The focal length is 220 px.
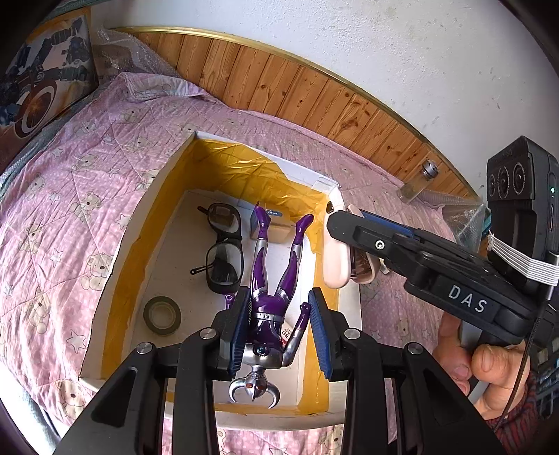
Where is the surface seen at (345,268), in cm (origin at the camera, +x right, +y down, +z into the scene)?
(4.2, 2.0, 13.1)

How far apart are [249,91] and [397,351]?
69.5cm

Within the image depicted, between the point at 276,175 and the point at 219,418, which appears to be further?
the point at 276,175

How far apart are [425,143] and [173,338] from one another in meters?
0.892

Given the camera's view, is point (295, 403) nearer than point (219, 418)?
No

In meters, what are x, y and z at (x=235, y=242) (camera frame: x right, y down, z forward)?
(-0.062, 0.007, 0.298)

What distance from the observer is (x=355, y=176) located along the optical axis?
62.1 cm

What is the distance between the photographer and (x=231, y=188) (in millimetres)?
330

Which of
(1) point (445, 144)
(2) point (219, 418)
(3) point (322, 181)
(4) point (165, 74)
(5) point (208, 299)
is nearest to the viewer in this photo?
(2) point (219, 418)

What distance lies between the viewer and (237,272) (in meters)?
0.289

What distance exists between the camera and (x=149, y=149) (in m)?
0.358

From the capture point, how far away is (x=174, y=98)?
473mm

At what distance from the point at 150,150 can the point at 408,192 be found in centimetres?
80.8

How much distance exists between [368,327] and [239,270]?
24.2 cm

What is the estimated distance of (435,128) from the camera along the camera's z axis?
1.800ft

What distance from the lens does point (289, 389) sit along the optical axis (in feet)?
0.751

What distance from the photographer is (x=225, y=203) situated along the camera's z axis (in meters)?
0.346
